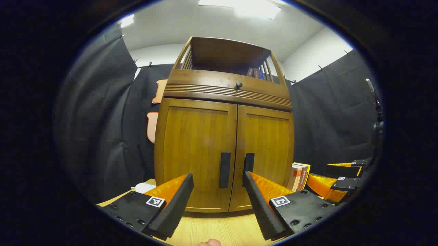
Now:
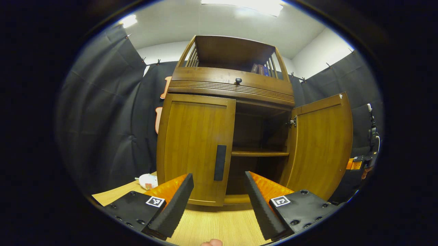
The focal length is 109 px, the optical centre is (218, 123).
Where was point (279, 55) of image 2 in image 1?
[274, 59]
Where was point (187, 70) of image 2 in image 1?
[184, 73]
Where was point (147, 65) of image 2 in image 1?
[138, 67]
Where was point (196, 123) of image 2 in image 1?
[197, 130]
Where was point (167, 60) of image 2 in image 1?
[159, 63]
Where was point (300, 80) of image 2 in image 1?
[292, 82]
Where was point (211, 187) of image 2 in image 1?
[216, 195]
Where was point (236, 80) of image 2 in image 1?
[237, 84]
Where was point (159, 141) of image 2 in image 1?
[157, 149]
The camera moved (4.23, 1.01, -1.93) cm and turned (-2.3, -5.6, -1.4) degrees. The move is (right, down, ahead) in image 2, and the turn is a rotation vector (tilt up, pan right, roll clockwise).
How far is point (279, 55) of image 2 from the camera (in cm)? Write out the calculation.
Same point in image 1: (274, 59)
Lens distortion: too large to triangulate
Depth ≈ 50.0 cm
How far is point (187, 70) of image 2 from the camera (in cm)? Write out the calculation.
Same point in image 1: (184, 73)
Lens distortion: too large to triangulate
Depth ≈ 42.3 cm
